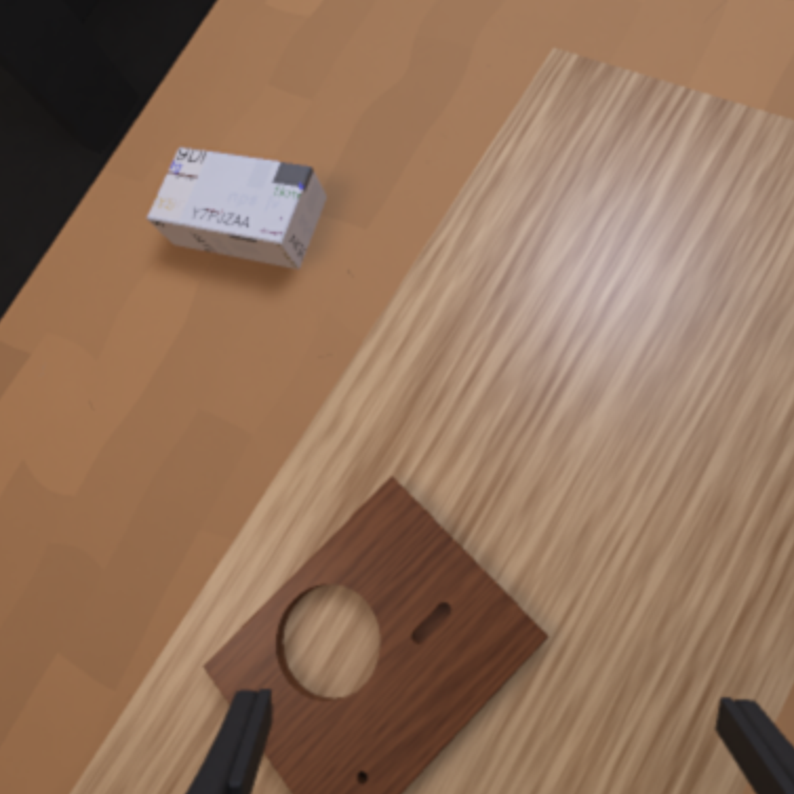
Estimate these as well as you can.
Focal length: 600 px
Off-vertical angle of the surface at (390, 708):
90°
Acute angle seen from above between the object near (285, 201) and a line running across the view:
18°
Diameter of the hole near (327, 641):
0.043 metres
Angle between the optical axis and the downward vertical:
21°
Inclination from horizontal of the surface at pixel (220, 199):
0°
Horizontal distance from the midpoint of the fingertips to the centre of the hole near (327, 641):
0.070 metres
